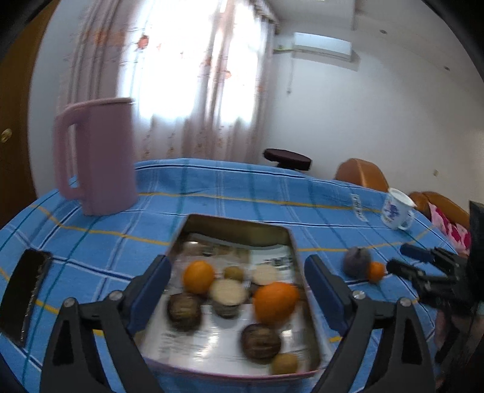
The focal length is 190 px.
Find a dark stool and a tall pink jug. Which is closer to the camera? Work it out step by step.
Dark stool: at (287, 156), depth ≈ 209.9 cm
Tall pink jug: at (97, 157), depth ≈ 24.1 cm
Comparison: 24.1 < 209.9
Closer: tall pink jug
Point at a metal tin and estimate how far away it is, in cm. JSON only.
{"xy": [236, 225], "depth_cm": 26.0}
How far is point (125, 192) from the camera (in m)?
0.311
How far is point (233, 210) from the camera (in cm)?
36.8
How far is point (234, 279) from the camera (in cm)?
19.2
